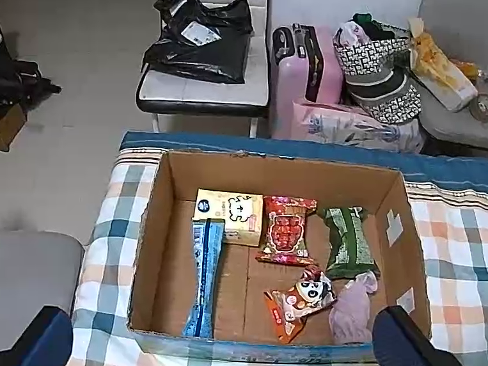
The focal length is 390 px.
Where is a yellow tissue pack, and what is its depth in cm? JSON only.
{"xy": [231, 210], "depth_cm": 53.6}
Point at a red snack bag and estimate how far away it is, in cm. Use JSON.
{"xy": [286, 230], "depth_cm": 54.4}
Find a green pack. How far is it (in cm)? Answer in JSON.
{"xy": [348, 244], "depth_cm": 50.4}
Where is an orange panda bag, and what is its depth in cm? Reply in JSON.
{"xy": [300, 299], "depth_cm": 46.7}
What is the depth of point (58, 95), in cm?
189.0
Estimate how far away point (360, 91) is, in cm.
122.4
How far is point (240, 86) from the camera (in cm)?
123.0
